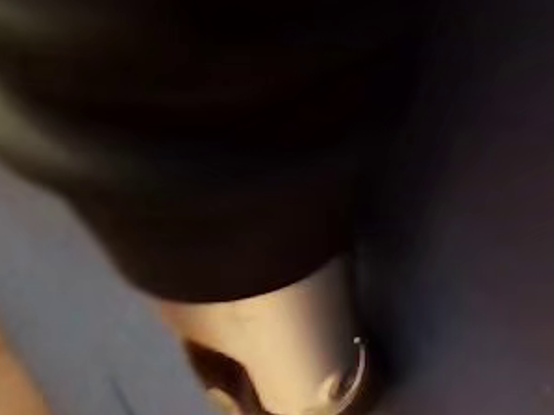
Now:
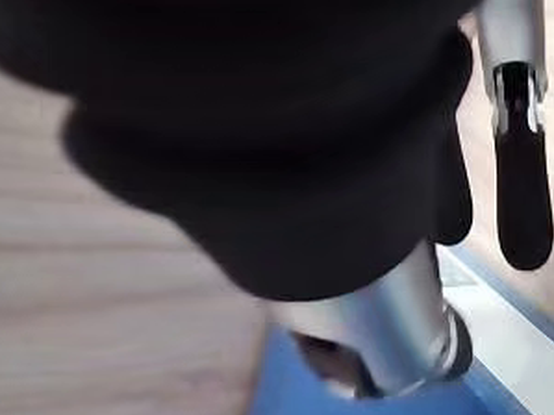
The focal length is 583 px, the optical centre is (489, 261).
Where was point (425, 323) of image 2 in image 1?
moved
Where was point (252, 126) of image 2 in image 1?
on the gripper
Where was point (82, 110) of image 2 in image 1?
on the gripper
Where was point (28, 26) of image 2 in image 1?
on the gripper
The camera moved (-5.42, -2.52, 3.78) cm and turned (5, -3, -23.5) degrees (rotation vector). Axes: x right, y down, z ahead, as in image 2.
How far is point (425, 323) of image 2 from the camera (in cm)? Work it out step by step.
Same point in image 1: it moved, so can't triangulate
Estimated depth ~ 9.3 cm
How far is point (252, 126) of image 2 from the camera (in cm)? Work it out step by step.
Same point in image 1: it moves with the camera, so can't triangulate
Estimated depth ~ 5.5 cm
